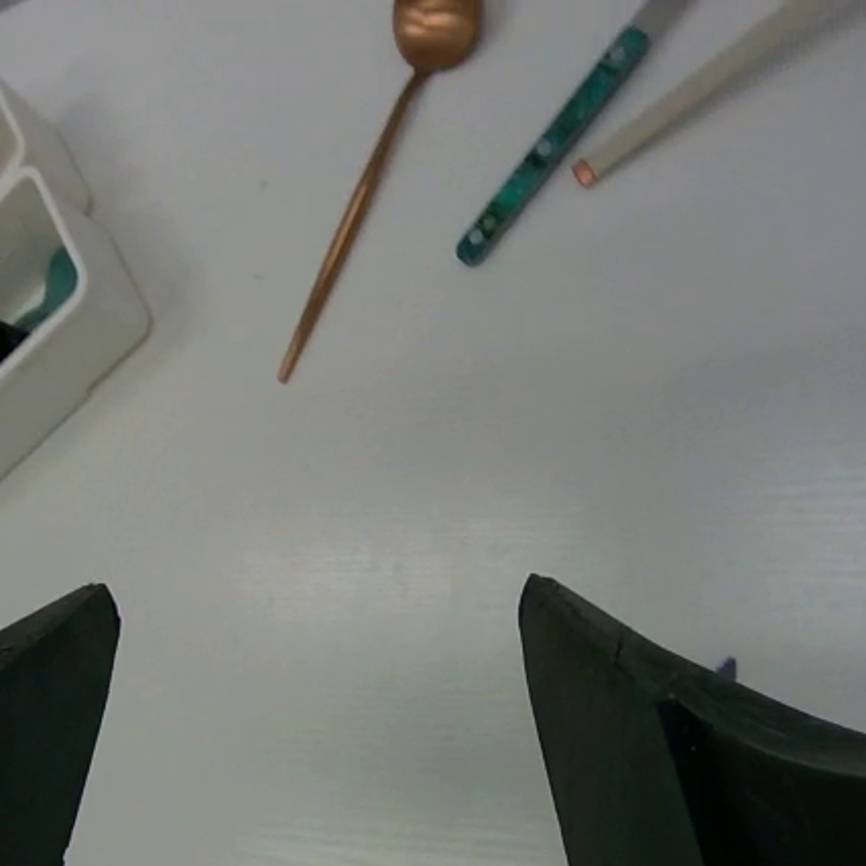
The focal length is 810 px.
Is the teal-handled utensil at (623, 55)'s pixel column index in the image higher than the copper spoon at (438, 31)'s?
yes
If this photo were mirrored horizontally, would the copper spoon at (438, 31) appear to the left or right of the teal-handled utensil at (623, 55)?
right
